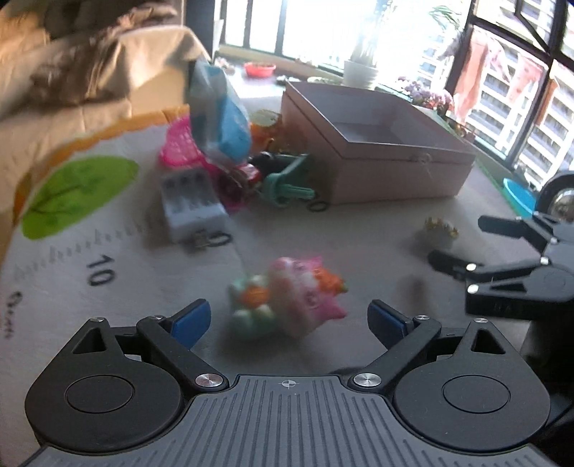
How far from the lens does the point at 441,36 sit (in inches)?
54.37

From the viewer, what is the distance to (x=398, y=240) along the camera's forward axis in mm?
230

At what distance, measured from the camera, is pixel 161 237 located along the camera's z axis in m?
0.20

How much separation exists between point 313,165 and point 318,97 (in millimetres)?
187

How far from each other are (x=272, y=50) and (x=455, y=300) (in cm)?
339.3

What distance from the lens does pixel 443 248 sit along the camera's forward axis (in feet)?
0.76

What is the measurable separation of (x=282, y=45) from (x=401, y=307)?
3.28m

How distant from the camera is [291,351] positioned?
0.498 ft

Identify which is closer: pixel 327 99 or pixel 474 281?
pixel 474 281

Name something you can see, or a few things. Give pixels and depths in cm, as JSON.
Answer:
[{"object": "box", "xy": [394, 172], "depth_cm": 24.6}, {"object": "pink pig toy", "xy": [297, 294], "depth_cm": 13.4}, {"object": "pink basket", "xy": [178, 147], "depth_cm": 26.2}, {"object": "white battery charger", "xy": [189, 200], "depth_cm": 21.1}]

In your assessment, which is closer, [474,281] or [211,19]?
[474,281]

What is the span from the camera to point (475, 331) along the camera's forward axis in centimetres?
7.4

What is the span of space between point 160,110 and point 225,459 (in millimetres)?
454

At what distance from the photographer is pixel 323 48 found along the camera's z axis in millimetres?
2283

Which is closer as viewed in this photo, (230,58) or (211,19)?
(211,19)

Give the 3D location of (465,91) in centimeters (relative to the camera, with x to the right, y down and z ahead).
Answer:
(136.4, -112.3, 149.3)

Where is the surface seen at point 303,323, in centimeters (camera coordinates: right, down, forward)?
(0.8, 4.3, 13.1)

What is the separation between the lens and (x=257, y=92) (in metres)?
2.04
